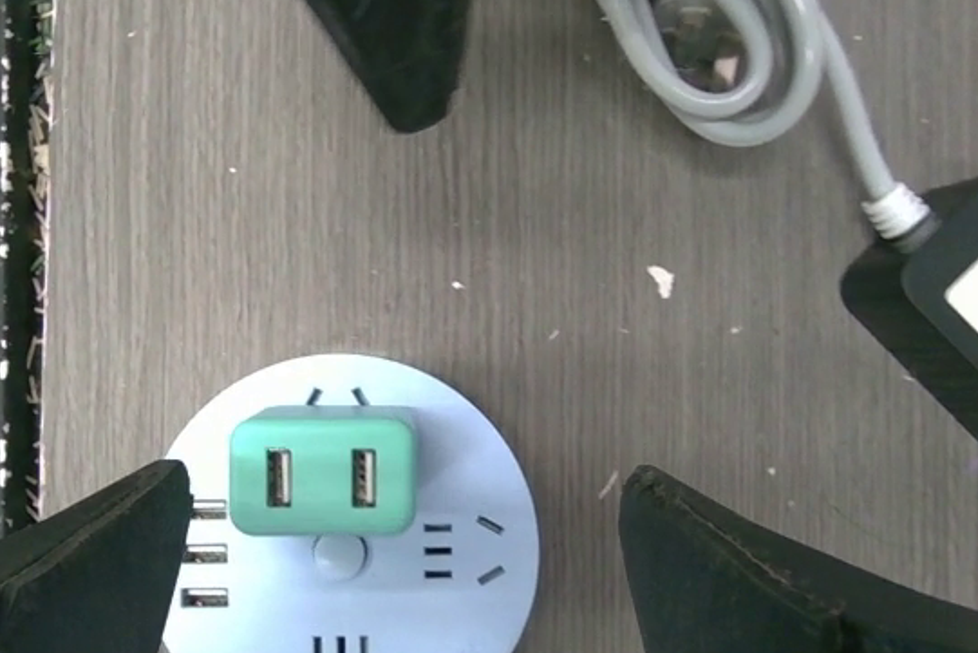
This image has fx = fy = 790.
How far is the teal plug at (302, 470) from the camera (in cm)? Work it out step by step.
Physical size: about 3.9 cm
Endpoints: (230, 470), (414, 470)
Apparent size = 414 - 230 = 184 px
Depth = focal length * physical size / apparent size = 790 * 3.9 / 184 = 16.7 cm
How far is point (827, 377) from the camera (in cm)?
24.0
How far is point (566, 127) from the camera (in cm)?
24.1
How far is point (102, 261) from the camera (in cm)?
24.1
